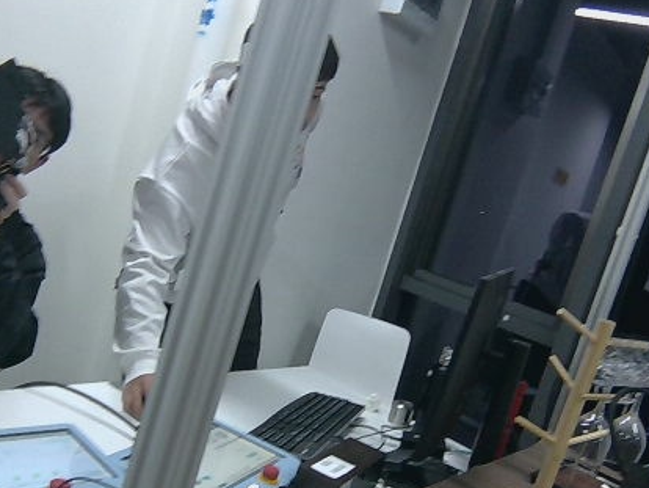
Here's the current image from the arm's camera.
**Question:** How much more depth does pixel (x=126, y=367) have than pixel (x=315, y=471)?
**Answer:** 18 centimetres

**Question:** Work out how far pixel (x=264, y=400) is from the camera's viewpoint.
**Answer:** 163 centimetres

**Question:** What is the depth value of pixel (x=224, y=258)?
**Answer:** 60 centimetres

